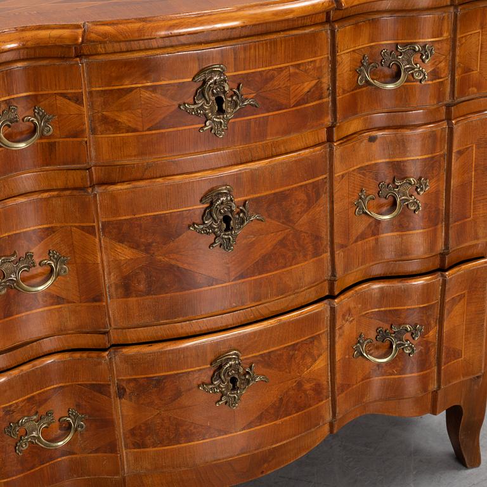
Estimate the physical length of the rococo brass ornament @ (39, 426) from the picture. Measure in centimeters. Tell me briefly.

Physically, the rococo brass ornament @ (39, 426) is about 12.0 cm in length.

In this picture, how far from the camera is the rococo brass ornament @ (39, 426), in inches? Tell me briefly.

The depth of the rococo brass ornament @ (39, 426) is 78.5 in.

